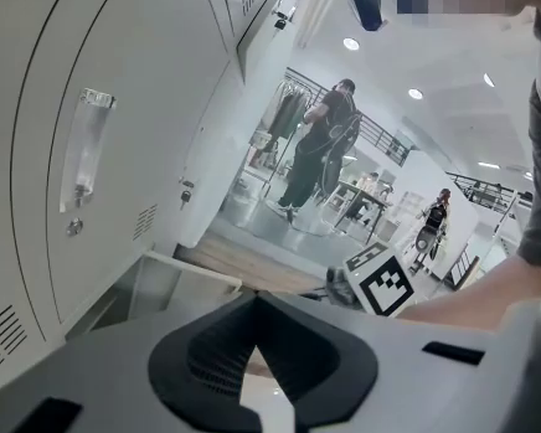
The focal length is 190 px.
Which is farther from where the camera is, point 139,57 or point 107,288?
point 107,288

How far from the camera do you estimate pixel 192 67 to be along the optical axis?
19.5cm

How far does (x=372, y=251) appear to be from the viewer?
0.21 m

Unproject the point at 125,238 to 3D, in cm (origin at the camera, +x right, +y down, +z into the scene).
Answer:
(-23.6, 4.2, 25.7)

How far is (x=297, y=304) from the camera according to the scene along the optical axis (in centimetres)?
9.6

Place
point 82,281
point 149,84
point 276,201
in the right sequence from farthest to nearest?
point 276,201 > point 82,281 > point 149,84

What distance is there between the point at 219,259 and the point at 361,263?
2.905 ft

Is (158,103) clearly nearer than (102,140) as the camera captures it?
No

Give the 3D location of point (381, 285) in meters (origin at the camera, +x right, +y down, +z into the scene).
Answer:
(0.114, 0.072, 0.178)

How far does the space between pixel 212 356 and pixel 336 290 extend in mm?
184

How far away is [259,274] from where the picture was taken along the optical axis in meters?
1.06

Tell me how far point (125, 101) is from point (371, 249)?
31.2 centimetres

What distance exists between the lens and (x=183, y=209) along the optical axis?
0.56 metres

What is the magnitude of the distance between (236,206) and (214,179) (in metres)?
0.79

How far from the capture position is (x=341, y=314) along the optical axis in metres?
0.08

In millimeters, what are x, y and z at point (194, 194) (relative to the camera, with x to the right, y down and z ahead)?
(-269, -77, 624)

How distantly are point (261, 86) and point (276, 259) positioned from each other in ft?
3.50

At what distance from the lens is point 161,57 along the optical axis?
0.13 metres

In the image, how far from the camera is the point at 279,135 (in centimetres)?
220.1

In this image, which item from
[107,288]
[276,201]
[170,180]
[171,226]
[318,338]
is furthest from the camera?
[276,201]

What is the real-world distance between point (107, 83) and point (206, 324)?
0.18 meters

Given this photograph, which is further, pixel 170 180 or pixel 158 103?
pixel 170 180

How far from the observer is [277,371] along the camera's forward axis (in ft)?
0.28
